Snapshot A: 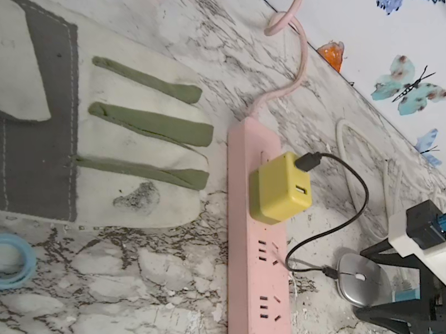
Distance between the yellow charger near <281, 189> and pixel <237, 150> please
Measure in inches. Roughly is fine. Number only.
3
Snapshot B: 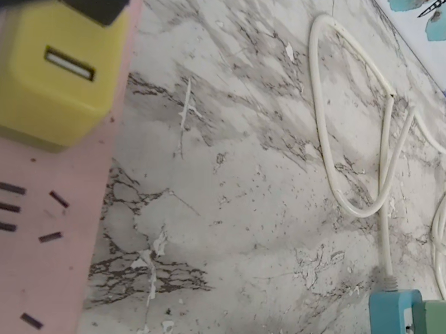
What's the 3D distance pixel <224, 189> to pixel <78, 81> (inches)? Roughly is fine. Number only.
5
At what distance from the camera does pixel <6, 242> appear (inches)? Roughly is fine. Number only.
6
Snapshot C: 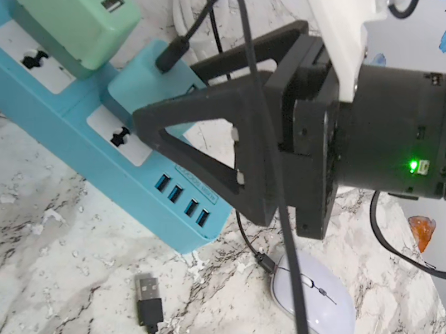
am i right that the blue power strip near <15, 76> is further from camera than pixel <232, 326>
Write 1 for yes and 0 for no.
0
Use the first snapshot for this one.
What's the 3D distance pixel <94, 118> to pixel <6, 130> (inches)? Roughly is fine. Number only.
2
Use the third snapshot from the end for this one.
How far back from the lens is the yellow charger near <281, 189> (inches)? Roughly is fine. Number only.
11
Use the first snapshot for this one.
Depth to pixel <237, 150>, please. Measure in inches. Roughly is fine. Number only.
13
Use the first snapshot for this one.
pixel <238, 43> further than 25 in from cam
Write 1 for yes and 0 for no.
0
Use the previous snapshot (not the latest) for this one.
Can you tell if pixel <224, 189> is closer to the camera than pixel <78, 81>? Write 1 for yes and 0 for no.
0
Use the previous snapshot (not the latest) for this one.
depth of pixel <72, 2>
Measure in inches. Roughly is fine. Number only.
5
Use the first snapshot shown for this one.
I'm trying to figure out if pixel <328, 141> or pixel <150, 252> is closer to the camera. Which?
pixel <150, 252>
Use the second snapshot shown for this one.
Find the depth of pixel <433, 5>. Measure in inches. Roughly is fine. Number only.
17
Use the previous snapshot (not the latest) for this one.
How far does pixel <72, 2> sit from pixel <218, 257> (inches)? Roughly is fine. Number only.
6
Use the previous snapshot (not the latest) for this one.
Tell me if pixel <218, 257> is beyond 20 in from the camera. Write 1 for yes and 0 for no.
0
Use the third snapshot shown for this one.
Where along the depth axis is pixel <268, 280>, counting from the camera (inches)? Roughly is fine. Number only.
12
